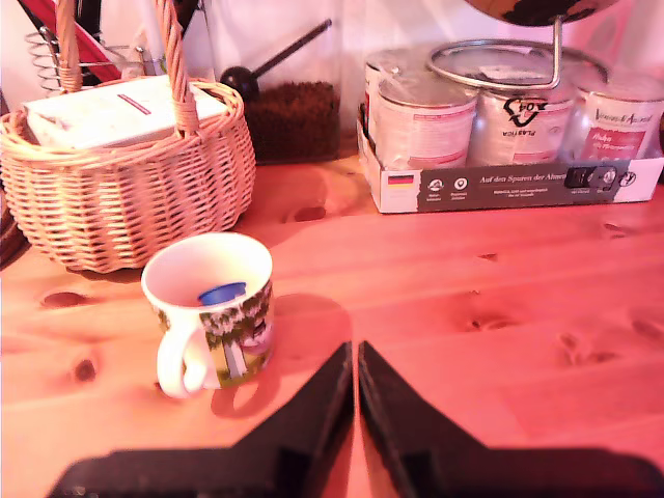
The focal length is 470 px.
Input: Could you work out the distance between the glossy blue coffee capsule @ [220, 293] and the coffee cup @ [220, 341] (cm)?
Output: 5.4 cm
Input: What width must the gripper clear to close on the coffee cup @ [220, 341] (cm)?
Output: 7.0 cm
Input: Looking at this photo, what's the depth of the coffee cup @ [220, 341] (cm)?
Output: 29.2 cm
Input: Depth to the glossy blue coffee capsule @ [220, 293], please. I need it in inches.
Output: 13.3 in
